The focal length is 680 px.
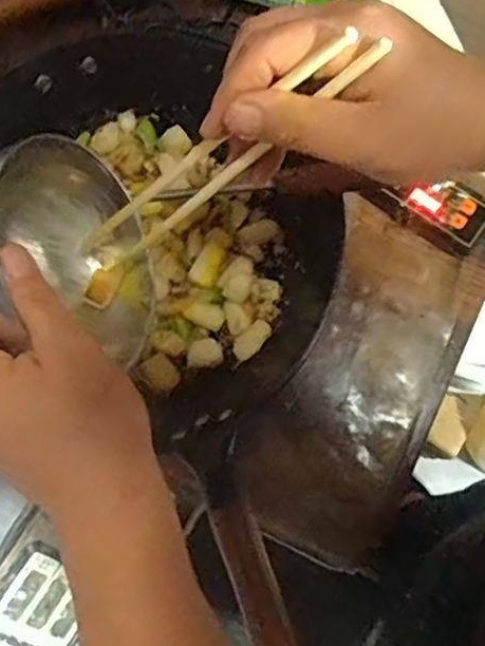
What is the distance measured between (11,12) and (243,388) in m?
0.374

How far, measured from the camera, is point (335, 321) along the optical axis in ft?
2.143

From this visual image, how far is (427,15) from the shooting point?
67.3 cm

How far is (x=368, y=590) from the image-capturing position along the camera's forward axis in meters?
0.624

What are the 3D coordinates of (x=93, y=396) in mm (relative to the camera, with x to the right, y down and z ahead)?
(-69, 34, 320)

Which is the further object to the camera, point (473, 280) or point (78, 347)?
point (473, 280)

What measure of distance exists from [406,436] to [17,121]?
44.5 cm

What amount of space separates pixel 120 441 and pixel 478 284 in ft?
1.507

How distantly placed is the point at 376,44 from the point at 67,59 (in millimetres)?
362

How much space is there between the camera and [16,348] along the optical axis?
1.095ft

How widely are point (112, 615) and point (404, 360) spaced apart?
414 mm

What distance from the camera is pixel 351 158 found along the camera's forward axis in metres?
0.290

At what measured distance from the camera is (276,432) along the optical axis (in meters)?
0.648

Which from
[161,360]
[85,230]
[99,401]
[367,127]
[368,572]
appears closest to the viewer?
[367,127]

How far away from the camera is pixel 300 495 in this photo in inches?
25.33

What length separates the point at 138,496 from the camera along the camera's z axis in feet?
1.048

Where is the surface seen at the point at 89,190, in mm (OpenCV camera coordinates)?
(-94, -82, 419)

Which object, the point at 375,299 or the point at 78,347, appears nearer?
the point at 78,347

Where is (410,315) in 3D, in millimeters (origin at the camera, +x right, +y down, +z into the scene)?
(164, -8, 655)

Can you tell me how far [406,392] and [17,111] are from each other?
429mm

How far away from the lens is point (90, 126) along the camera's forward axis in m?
0.579

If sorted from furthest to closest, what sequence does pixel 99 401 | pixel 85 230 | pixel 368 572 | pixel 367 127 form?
pixel 368 572, pixel 85 230, pixel 99 401, pixel 367 127

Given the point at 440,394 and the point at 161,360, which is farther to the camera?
the point at 440,394
